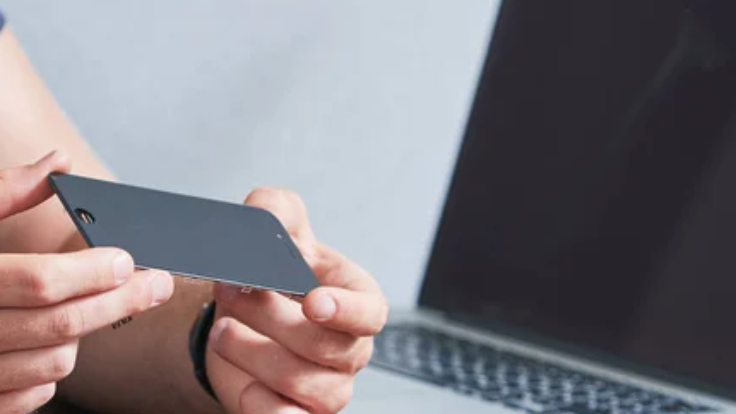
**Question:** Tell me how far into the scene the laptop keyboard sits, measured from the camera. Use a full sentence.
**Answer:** The estimated depth of the laptop keyboard from the camera is 1.33 m.

